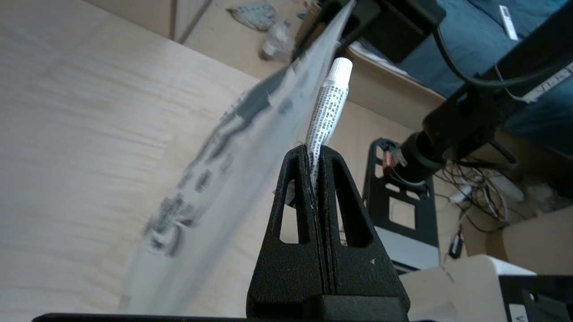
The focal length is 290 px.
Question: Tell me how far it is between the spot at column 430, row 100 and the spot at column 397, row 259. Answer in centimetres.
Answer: 114.9

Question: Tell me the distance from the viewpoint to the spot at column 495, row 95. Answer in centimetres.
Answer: 40.2

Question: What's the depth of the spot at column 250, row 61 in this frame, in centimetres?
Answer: 139.2

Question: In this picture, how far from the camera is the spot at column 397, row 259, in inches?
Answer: 18.9

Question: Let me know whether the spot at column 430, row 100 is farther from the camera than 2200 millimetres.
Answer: No.

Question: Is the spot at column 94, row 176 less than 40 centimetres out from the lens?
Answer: Yes.

